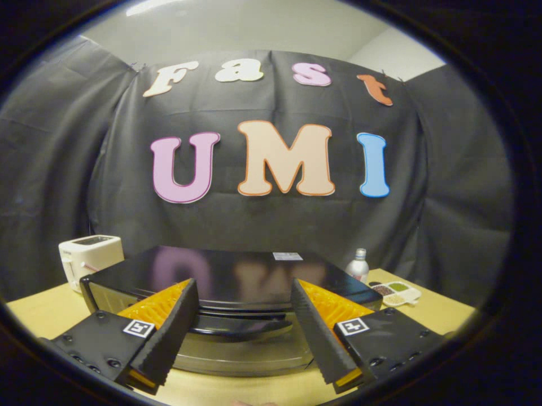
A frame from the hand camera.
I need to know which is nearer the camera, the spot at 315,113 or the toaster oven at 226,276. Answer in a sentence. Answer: That's the toaster oven at 226,276.
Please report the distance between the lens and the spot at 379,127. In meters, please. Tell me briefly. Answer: Maybe 0.673 meters.
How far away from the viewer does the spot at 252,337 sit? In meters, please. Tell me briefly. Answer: Around 0.110 meters.
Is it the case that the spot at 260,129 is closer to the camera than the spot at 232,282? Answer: No.
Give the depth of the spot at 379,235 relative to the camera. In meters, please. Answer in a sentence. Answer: It's about 0.693 meters away.
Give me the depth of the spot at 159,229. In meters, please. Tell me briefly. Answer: Depth: 0.626 meters.
